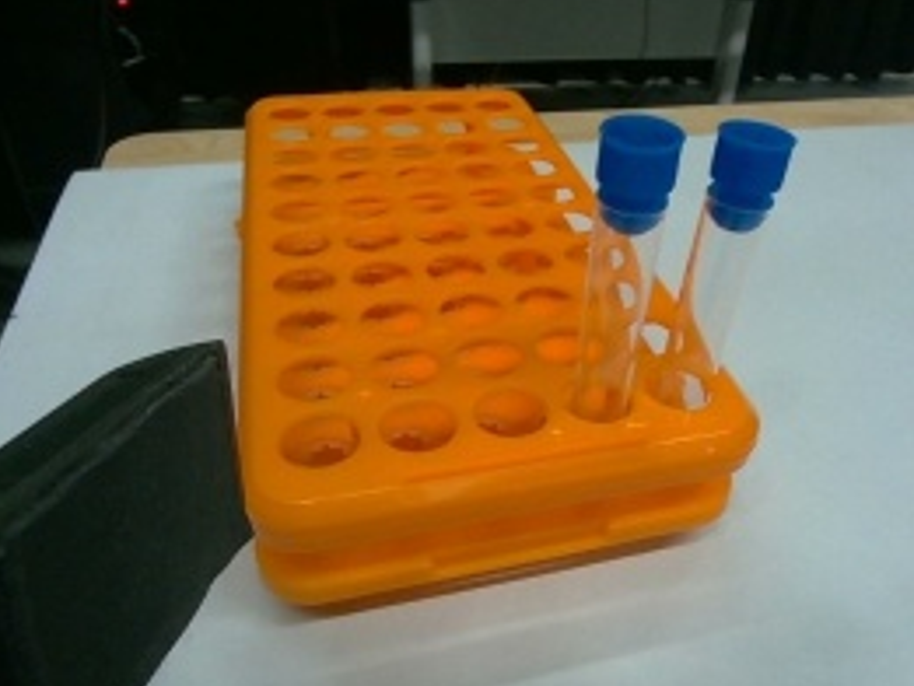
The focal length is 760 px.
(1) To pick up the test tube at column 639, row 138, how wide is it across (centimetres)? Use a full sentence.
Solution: The width across the test tube at column 639, row 138 works out to 1.3 centimeters.
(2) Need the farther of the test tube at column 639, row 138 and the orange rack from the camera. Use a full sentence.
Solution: Comparing how far the test tube at column 639, row 138 and the orange rack are from the camera, the farther is the orange rack.
